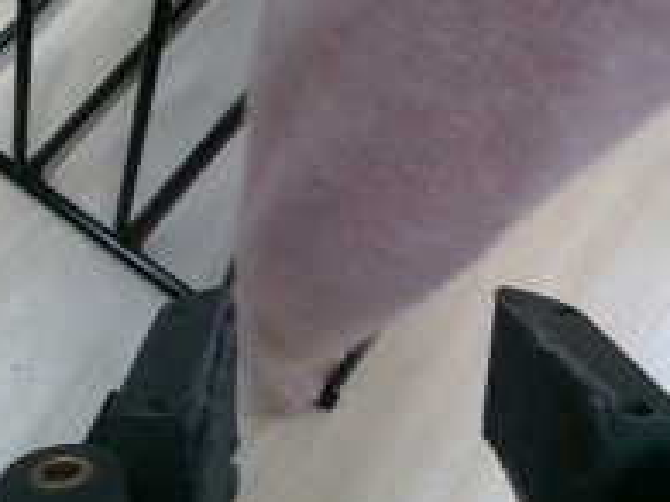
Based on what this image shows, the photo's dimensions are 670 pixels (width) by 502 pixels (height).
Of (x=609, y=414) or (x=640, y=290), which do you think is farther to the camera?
(x=640, y=290)

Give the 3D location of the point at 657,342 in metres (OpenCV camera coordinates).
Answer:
(0.083, 0.024, 0.194)

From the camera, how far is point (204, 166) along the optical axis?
19.9 centimetres

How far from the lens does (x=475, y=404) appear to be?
0.606 ft

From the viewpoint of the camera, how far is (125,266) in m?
0.19

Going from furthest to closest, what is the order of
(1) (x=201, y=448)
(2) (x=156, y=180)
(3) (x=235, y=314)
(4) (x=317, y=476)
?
1. (2) (x=156, y=180)
2. (4) (x=317, y=476)
3. (3) (x=235, y=314)
4. (1) (x=201, y=448)

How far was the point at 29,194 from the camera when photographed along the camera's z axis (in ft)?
0.63

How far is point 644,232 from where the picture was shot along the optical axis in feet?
0.67

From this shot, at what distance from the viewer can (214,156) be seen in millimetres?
200

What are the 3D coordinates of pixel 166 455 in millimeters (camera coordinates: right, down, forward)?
(-17, 20, 71)

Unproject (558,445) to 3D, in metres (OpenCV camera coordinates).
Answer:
(0.026, 0.022, 0.086)

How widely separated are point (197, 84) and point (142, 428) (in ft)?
0.50

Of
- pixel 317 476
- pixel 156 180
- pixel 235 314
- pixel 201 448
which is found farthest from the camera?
pixel 156 180

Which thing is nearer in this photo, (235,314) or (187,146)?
(235,314)

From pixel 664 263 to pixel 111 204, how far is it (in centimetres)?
14.6

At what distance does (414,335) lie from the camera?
189 millimetres

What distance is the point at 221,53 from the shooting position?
21.3cm

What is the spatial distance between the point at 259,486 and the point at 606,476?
0.11 m

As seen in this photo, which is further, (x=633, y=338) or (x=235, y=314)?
(x=633, y=338)

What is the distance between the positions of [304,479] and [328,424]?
0.01m

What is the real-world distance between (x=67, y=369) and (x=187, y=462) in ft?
0.39

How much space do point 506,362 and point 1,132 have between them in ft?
0.51

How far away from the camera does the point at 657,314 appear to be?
7.72 inches
